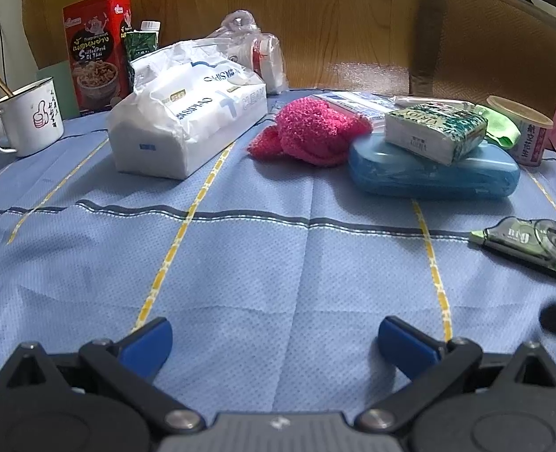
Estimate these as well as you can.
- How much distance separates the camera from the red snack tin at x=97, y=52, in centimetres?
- The depth is 37.1 cm.
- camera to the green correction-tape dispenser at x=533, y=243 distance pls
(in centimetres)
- About 16.7 cm.
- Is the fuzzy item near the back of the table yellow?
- No, the fuzzy item is pink.
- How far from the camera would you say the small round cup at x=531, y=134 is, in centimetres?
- That's 26.1 cm.
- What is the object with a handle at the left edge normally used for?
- It is a mug, normally used for drinking.
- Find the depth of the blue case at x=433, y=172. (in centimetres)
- I'd estimate 20.4 cm.
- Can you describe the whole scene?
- A surface covered in blue fabric with yellow lines has assorted household items gathered toward its far side, including a mug, packages and a fuzzy item. The middle of the surface is clear, and dark gripper fingers with blue tips show at the bottom.
